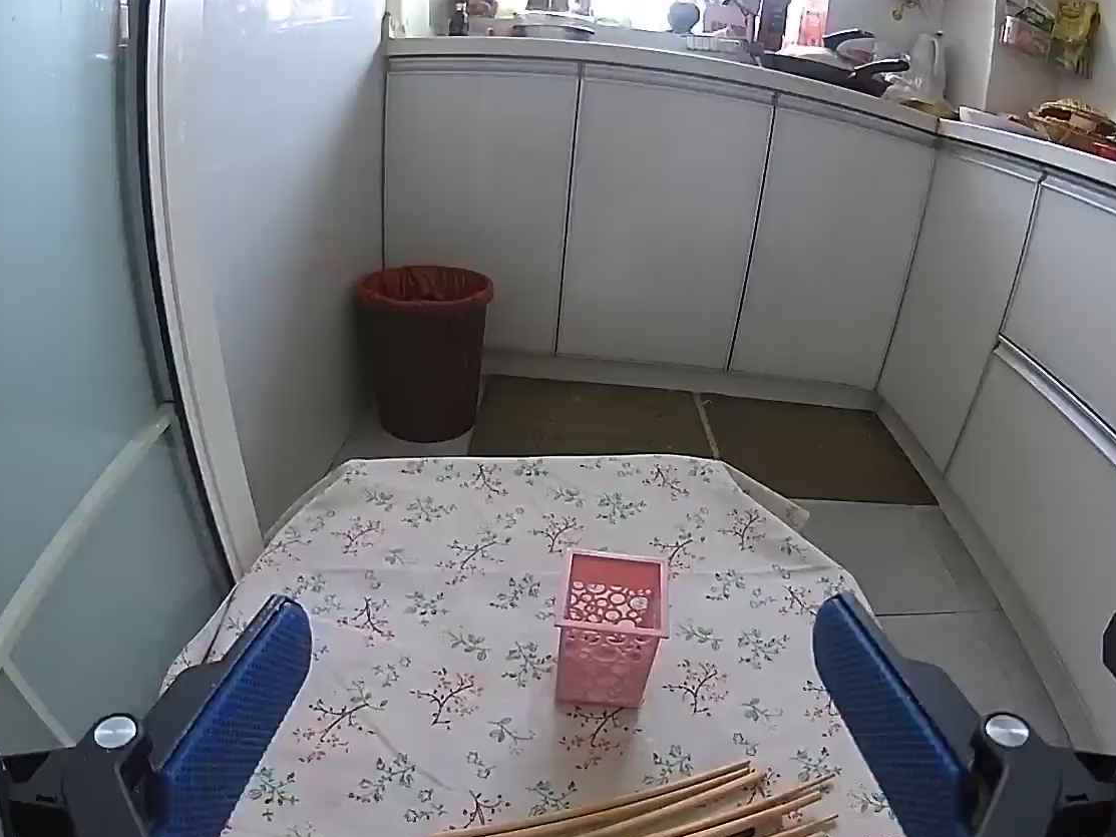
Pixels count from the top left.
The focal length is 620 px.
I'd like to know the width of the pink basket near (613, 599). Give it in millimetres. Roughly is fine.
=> 73 mm
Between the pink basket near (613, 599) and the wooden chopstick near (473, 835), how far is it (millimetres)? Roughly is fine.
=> 212 mm
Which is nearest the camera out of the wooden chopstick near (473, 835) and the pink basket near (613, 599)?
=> the wooden chopstick
